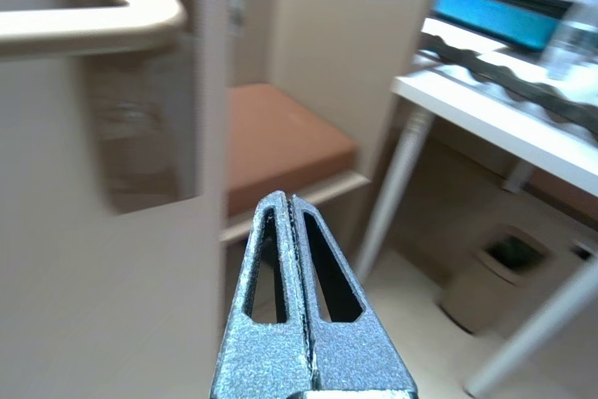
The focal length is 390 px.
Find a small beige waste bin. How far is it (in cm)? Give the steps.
Location: (483, 288)
Edges: (454, 322), (527, 234)
Size in pixels = √((527 - 454)² + (322 - 234)²) = 114 px
Actual size ≈ 34.9 cm
Depth = focal length · actual size / size in pixels = 390 · 34.9 / 114 = 119.4 cm
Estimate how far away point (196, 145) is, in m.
0.296
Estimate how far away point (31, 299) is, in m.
0.326
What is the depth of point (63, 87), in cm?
23.9
